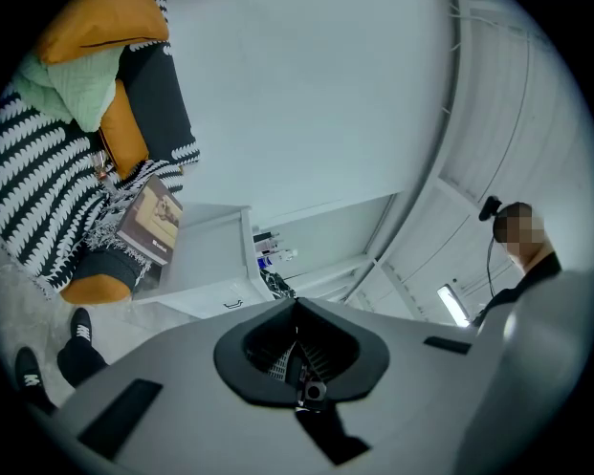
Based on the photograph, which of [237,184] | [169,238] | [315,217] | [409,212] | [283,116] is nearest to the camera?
[169,238]

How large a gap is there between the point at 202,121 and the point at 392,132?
4.075 ft

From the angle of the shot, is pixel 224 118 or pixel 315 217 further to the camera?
pixel 315 217

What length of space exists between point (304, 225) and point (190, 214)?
3.384ft

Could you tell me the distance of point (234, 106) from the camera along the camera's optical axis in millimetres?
477

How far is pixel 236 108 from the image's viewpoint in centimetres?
48.6

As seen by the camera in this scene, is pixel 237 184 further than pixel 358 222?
No

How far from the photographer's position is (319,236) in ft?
5.74

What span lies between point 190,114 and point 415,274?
10.083ft

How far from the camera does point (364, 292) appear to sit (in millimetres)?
3570

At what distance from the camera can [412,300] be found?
81.81 inches

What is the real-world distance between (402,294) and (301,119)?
2939 mm

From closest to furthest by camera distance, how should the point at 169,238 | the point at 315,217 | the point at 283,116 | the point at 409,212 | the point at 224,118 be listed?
1. the point at 169,238
2. the point at 224,118
3. the point at 283,116
4. the point at 315,217
5. the point at 409,212

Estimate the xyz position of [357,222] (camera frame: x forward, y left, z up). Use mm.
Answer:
(1805, -791, 197)

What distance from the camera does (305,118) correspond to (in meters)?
0.62

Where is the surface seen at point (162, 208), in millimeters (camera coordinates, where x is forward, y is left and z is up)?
(318, 387, 78)

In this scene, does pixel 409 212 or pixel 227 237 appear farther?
pixel 409 212

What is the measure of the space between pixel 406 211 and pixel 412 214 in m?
0.17

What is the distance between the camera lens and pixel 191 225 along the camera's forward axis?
0.84m

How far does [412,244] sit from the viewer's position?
1.86 meters

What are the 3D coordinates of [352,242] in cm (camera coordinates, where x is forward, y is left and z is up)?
(219.8, -87.6, -8.0)

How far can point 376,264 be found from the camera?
2.61 meters

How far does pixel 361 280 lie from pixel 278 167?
354.3 cm
